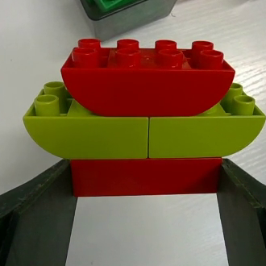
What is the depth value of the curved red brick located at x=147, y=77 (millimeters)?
roughly 111mm
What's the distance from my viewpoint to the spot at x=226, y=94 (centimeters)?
roughly 13.3cm
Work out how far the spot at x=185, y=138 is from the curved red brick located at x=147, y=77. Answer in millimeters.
roughly 30mm
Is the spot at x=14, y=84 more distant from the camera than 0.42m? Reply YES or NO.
NO
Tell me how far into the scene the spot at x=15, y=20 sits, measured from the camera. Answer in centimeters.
roughly 27.2cm
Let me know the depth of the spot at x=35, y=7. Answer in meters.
roughly 0.273m
